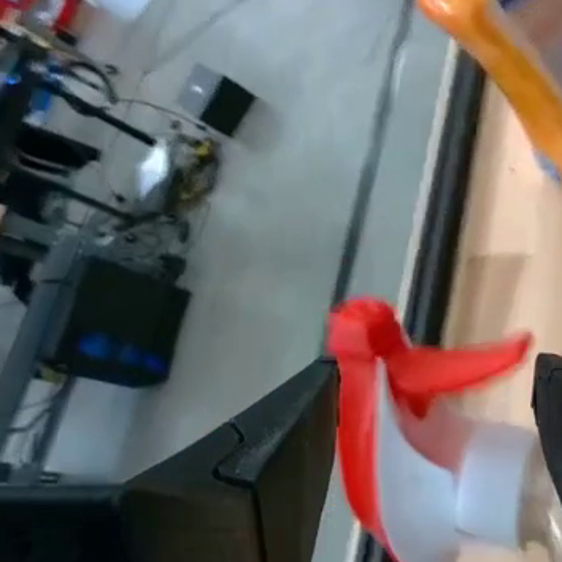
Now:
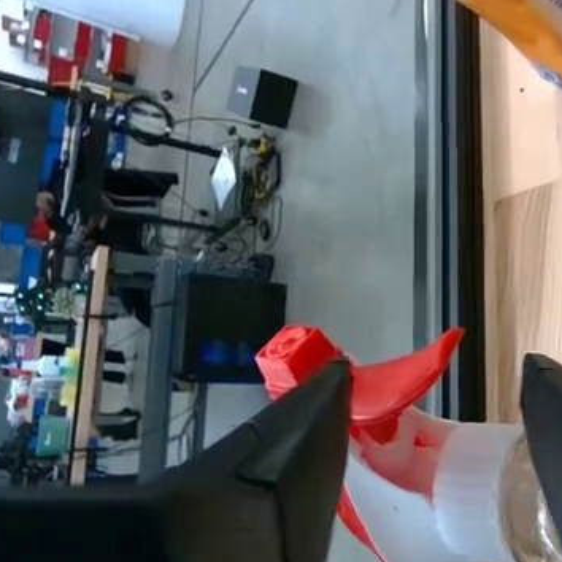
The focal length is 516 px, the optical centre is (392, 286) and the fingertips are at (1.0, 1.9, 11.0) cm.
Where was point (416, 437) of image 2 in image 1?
[445, 421]
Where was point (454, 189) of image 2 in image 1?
[438, 236]
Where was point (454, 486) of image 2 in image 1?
[481, 467]
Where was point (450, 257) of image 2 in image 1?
[422, 296]
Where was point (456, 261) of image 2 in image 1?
[426, 303]
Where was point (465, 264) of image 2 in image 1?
[433, 307]
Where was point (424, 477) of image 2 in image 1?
[451, 455]
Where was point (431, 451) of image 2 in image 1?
[457, 435]
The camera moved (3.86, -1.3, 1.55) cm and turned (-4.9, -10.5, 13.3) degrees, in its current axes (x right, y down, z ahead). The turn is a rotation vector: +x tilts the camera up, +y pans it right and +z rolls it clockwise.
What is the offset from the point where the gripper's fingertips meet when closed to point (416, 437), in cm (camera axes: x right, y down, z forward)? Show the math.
Match in image 1: (445, 421)
Lens distortion: small
With the camera's turn undone = (445, 421) rotated by (4.9, 10.5, -13.3) degrees = (567, 352)
Disparity in x = 567 − 416 = 151 px
Pixels from centre = 567 − 392 = 175 px
Depth = (focal length × move right − pixels from centre × move ahead) ÷ disparity = (516 × 3.86 − 175 × 1.55) ÷ 151 = (1991.76 − 271.25) ÷ 151 = 1720.51 ÷ 151 = 11.4 cm
Right of the camera = (x − centre x) × depth ÷ focal length = (416 − 392) × 11.4 ÷ 516 = 0.5 cm
Down from the camera = (y − centre y) × depth ÷ focal length = (437 − 286) × 11.4 ÷ 516 = 3.3 cm
From the fingertips = (right, down, depth) − fingertips = (0.5, 3.3, 11.4) − (1.0, 1.9, 11.0) = (-0.5, 1.4, 0.4) cm
Would closing now pinch that exact spot? maybe
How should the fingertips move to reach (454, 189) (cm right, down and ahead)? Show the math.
Match in image 1: (438, 236)
Lens distortion: small
With the camera's turn undone = (438, 236) rotated by (4.9, 10.5, -13.3) degrees = (518, 168)
Disparity in x = 518 − 454 = 64 px
Pixels from centre = 518 − 392 = 126 px
Depth = (focal length × move right − pixels from centre × move ahead) ÷ disparity = (516 × 3.86 − 126 × 1.55) ÷ 64 = (1991.76 − 195.3) ÷ 64 = 1796.46 ÷ 64 = 28.1 cm
Right of the camera = (x − centre x) × depth ÷ focal length = (454 − 392) × 28.1 ÷ 516 = 3.4 cm
Down from the camera = (y − centre y) × depth ÷ focal length = (189 − 286) × 28.1 ÷ 516 = -5.3 cm
From the fingertips = (right, down, depth) − fingertips = (3.4, -5.3, 28.1) − (1.0, 1.9, 11.0) = (2.4, -7.2, 17.1) cm
Would closing now pinch that exact spot? no
